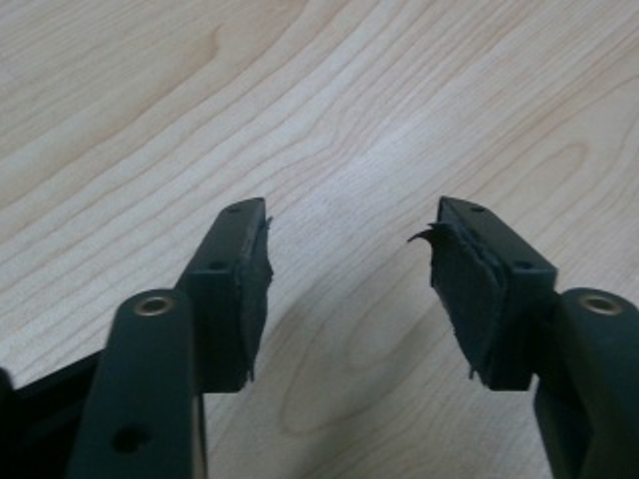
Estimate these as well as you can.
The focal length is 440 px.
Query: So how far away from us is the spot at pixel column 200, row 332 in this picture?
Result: roughly 3.0 inches
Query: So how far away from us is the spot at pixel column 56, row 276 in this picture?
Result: roughly 5.0 inches
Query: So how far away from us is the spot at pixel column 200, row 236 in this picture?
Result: roughly 5.2 inches
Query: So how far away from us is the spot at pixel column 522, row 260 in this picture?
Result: roughly 2.9 inches
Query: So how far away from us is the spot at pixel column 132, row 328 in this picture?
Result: roughly 2.6 inches
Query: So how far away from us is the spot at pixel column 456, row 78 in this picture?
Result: roughly 6.2 inches
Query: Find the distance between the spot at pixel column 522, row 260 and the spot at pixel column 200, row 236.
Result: roughly 3.6 inches
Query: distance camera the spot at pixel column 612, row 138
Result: roughly 5.6 inches
